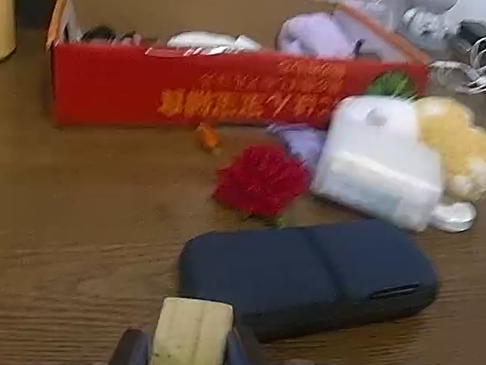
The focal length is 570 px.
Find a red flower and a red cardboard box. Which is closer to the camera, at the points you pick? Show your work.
Red flower: pixel (257, 180), depth ~ 35.8 cm
Red cardboard box: pixel (230, 75), depth ~ 43.8 cm
Compare the depths: 35.8 < 43.8
Answer: red flower
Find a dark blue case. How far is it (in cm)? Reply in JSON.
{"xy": [303, 275], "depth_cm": 28.0}
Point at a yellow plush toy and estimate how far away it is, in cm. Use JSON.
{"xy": [463, 145], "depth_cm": 37.8}
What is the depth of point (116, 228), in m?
0.345
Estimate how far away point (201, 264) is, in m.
0.286
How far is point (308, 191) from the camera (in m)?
0.395
